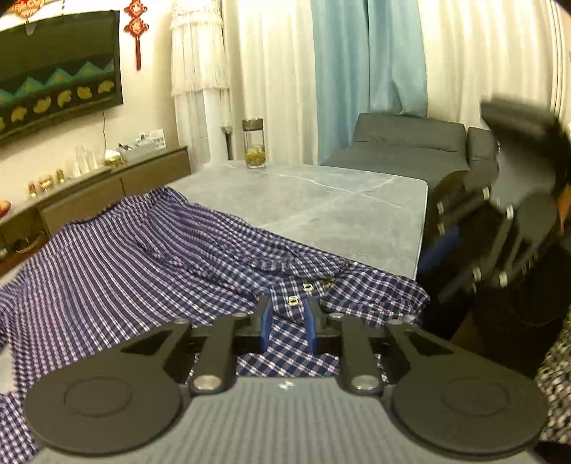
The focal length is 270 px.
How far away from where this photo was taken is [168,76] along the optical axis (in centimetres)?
165.1

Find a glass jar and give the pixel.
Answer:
[253,145]

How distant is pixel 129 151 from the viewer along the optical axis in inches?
59.42

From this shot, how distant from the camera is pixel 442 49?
101.7cm

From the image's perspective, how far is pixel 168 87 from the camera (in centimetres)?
169.5

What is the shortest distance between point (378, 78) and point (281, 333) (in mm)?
1634

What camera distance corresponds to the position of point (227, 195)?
1.729ft

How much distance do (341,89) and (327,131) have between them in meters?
0.307

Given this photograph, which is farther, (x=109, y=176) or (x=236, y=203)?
(x=109, y=176)

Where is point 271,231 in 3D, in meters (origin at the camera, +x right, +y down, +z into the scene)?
(-0.026, -0.016, 0.383)

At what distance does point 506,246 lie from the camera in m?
0.165

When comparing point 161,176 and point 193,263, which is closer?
point 193,263

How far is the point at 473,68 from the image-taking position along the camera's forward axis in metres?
0.985

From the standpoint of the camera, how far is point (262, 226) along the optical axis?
397 mm

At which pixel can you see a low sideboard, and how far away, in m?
(107,186), 1.258 m

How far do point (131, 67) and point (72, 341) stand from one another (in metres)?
2.041

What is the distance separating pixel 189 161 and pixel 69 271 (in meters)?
1.698

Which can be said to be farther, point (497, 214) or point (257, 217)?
point (257, 217)

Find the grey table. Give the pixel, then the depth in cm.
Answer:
(321, 203), 47.0 cm

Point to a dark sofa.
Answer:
[403, 150]

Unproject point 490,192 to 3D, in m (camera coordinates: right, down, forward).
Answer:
(0.177, -0.045, 0.183)
